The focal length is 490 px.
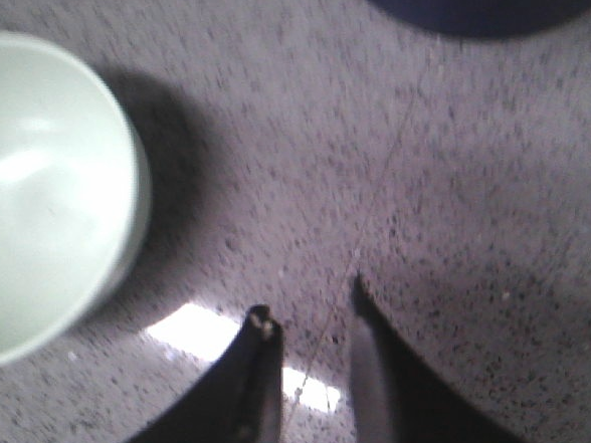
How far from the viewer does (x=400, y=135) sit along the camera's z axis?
22.0 cm

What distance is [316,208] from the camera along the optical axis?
221 mm

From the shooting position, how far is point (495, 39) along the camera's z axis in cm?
22.0

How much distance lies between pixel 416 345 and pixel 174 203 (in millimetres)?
126

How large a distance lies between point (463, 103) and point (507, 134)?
0.023 m

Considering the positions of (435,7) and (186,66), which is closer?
(435,7)

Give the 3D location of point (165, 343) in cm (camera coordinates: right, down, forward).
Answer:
(-5.8, 5.4, 22.4)

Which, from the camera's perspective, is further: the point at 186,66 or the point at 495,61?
the point at 186,66

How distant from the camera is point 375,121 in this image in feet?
0.731

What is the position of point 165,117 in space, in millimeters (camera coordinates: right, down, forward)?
(-63, -51, 239)

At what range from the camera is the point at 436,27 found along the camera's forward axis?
0.222 m

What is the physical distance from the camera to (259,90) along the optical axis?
23.3 centimetres

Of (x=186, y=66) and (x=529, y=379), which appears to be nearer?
(x=529, y=379)

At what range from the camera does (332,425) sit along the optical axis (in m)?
0.209

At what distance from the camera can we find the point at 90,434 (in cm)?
22.4

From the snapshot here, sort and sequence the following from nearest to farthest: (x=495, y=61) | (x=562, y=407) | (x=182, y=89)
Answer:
(x=562, y=407) < (x=495, y=61) < (x=182, y=89)

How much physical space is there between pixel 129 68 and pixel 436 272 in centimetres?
17.6

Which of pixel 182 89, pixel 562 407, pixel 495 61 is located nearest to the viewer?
pixel 562 407

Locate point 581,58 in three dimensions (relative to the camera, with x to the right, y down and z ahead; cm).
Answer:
(12.6, -7.2, 21.3)

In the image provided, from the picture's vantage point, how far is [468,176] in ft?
0.700

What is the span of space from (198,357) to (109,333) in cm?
4.4

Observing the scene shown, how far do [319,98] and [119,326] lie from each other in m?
0.139

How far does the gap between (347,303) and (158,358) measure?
3.44 inches
